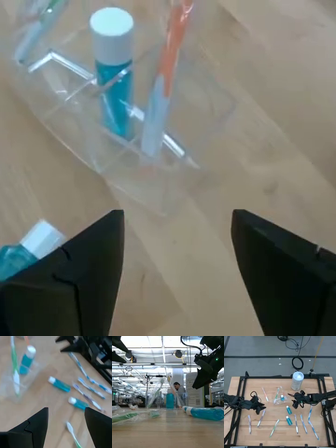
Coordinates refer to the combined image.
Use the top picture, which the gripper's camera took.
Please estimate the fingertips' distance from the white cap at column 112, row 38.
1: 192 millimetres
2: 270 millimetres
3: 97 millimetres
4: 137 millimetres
3
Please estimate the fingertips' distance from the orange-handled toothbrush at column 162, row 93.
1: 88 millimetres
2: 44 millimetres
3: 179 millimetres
1
